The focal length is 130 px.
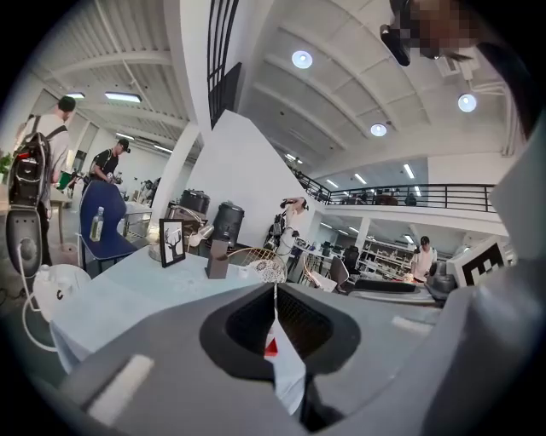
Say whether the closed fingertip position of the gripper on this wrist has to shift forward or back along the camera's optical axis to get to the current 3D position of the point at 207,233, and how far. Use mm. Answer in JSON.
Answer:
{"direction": "forward", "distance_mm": 411}

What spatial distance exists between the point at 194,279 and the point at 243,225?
2808mm

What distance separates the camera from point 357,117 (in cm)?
351.3

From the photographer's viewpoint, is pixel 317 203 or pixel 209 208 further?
pixel 317 203

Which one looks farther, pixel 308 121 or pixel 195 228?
pixel 308 121

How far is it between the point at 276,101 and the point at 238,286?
574.1 cm

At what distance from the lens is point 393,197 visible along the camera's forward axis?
3.569 meters

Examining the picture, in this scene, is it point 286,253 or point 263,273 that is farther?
point 286,253

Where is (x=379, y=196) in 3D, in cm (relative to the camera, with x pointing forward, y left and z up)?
(407.0, -398.3, 89.0)

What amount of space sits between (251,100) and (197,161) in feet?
11.771

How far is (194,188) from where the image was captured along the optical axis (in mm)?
2729

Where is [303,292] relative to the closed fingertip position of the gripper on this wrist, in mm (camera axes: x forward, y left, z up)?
(-23, -14, 0)

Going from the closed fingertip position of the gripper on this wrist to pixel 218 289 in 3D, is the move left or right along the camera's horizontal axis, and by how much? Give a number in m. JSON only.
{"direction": "left", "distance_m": 0.226}

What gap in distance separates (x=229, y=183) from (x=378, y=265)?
208.39 inches

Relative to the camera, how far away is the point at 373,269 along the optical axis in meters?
3.559

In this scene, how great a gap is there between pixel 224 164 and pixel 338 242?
19.819 feet

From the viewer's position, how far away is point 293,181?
12.245ft

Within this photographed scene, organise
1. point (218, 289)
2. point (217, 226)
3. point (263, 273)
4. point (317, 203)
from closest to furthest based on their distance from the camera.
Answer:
1. point (218, 289)
2. point (263, 273)
3. point (217, 226)
4. point (317, 203)

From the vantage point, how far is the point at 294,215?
2098mm

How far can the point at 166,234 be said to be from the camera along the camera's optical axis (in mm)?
445

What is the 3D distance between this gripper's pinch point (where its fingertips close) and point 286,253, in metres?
1.998

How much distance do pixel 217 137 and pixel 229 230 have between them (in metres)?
2.421

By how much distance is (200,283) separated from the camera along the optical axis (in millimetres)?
438

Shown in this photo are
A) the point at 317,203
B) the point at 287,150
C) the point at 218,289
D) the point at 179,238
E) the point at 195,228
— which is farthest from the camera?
the point at 287,150

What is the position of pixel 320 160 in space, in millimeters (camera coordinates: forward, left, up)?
(6170, -2406, 3092)

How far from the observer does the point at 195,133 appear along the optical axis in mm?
2069

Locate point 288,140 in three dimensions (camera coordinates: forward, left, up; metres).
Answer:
(5.611, -0.705, 3.840)
